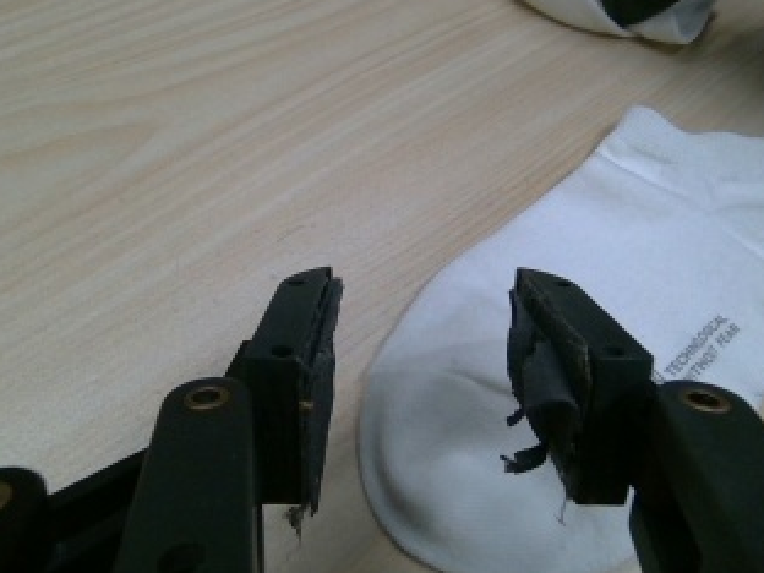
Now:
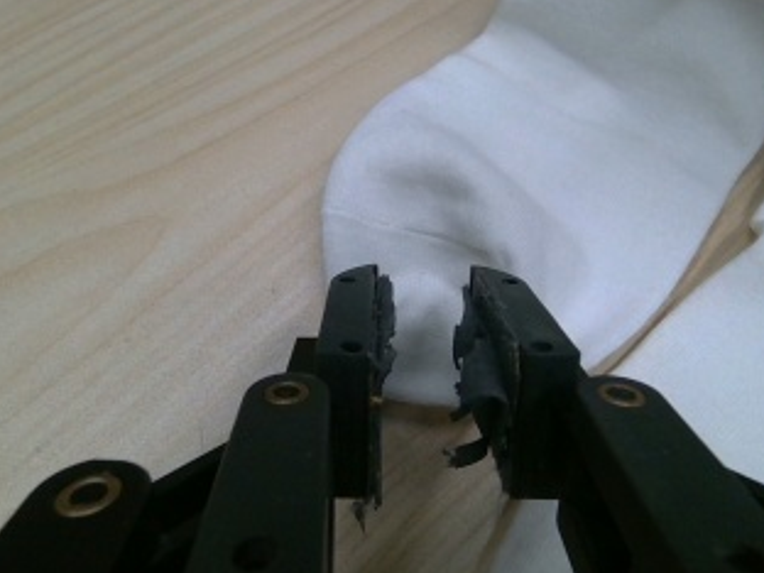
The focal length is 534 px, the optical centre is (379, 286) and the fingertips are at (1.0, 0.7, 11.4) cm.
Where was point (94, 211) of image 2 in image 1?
[97, 117]
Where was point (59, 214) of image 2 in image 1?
[69, 117]
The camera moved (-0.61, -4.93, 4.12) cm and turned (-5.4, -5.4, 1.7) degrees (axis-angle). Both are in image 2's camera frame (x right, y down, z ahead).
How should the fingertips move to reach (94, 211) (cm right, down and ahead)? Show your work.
In image 1: (97, 117)
Lens distortion: small
With the camera's turn undone = (97, 117) rotated by (5.4, 5.4, -1.7) degrees = (145, 77)
Disparity in y = 77 − 211 = -134 px
Pixels from centre = 77 − 286 = -209 px
Depth = (focal length × move down − pixels from centre × move ahead) ÷ disparity = (534 × (-4.93) − (-209) × 4.12) ÷ (-134) = (-2632.62 − (-861.08)) ÷ (-134) = -1771.54 ÷ (-134) = 13.2 cm
Right of the camera = (x − centre x) × depth ÷ focal length = (94 − 379) × 13.2 ÷ 534 = -7.0 cm
Down from the camera = (y − centre y) × depth ÷ focal length = (211 − 286) × 13.2 ÷ 534 = -1.9 cm
From the fingertips = (right, down, depth) − fingertips = (-7.0, -1.9, 13.2) − (1.0, 0.7, 11.4) = (-8.0, -2.6, 1.8) cm
Between the fingers? no
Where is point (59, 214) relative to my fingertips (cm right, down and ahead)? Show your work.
In image 1: (69, 117)
Lens distortion: small
With the camera's turn undone = (69, 117) rotated by (5.4, 5.4, -1.7) degrees = (119, 78)
Disparity in y = 78 − 214 = -136 px
Pixels from centre = 78 − 286 = -208 px
Depth = (focal length × move down − pixels from centre × move ahead) ÷ disparity = (534 × (-4.93) − (-208) × 4.12) ÷ (-136) = (-2632.62 − (-856.96)) ÷ (-136) = -1775.66 ÷ (-136) = 13.1 cm
Right of the camera = (x − centre x) × depth ÷ focal length = (59 − 379) × 13.1 ÷ 534 = -7.9 cm
Down from the camera = (y − centre y) × depth ÷ focal length = (214 − 286) × 13.1 ÷ 534 = -1.8 cm
From the fingertips = (right, down, depth) − fingertips = (-7.9, -1.8, 13.1) − (1.0, 0.7, 11.4) = (-8.9, -2.5, 1.7) cm
Between the fingers? no
